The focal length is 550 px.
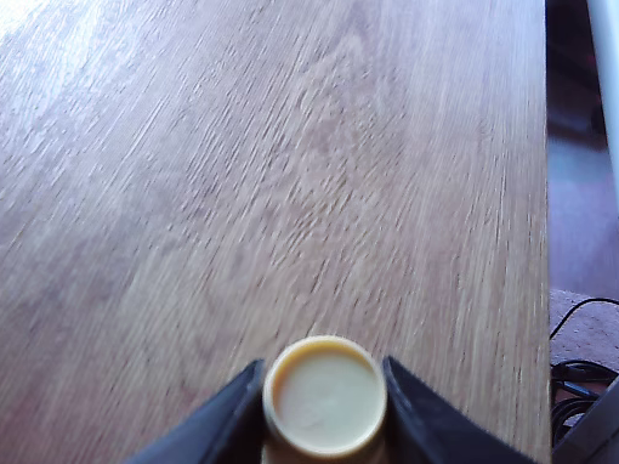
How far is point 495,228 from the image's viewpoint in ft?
0.609

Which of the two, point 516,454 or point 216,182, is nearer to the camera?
point 516,454

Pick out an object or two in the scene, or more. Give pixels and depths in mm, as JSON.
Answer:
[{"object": "coffee capsule", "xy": [327, 414], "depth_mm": 106}]

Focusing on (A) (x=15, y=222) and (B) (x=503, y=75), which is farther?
(B) (x=503, y=75)

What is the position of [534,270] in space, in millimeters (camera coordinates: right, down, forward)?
(71, 12, 177)

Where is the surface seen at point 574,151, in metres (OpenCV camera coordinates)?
(0.585, -0.178, 1.250)

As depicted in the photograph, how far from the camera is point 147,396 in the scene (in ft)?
0.467

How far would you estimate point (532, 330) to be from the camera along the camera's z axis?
164 millimetres

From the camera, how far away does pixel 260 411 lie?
0.116 meters

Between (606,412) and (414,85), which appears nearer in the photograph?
(414,85)

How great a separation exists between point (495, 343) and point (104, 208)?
0.419 feet

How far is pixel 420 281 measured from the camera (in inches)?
6.73

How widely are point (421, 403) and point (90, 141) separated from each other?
0.149 m

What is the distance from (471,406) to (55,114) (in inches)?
6.76

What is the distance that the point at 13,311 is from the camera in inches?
6.05

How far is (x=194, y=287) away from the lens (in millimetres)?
163

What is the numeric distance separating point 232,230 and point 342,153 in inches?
2.05

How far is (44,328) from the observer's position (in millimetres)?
151
